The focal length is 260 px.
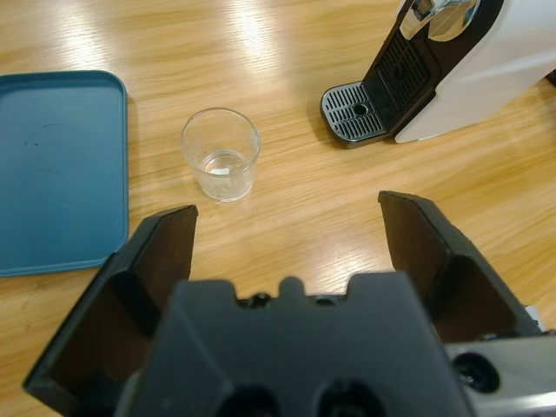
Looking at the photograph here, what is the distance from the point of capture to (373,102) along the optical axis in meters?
0.347

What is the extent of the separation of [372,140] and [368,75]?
8.3 centimetres

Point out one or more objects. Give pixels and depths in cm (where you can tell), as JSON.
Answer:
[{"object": "tray", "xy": [56, 166], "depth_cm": 28.3}, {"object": "glass", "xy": [221, 155]}]

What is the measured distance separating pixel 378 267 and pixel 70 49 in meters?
0.480

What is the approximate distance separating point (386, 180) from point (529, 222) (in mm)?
237

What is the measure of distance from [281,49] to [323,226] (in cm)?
27.0

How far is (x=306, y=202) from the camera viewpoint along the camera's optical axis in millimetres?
326

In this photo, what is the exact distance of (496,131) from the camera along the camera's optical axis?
16.28 inches

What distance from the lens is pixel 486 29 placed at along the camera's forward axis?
198 mm

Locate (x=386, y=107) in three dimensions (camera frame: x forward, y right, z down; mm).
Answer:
(331, 132, -151)

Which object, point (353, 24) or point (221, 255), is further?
point (353, 24)

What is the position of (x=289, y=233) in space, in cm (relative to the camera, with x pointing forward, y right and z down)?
(31.3, 0.7, 1.0)

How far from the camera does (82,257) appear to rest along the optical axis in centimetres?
26.5

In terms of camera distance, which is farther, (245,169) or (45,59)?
(45,59)

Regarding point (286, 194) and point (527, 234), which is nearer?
point (286, 194)

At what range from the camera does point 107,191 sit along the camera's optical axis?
0.935 ft

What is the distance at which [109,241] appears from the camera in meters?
0.273

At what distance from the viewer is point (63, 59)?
316 millimetres
